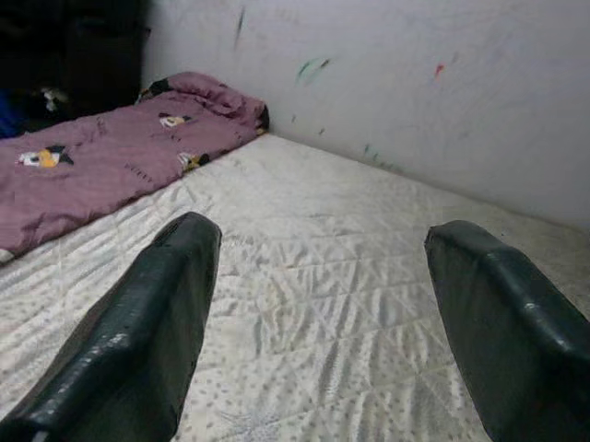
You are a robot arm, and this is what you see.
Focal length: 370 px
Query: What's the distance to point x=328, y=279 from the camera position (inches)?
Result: 30.1
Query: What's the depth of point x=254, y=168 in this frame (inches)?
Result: 45.8
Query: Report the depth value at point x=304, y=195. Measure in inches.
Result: 42.4
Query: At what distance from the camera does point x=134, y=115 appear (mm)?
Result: 1253
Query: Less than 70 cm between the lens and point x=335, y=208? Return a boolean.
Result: false
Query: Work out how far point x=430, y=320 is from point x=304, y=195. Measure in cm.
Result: 49.7
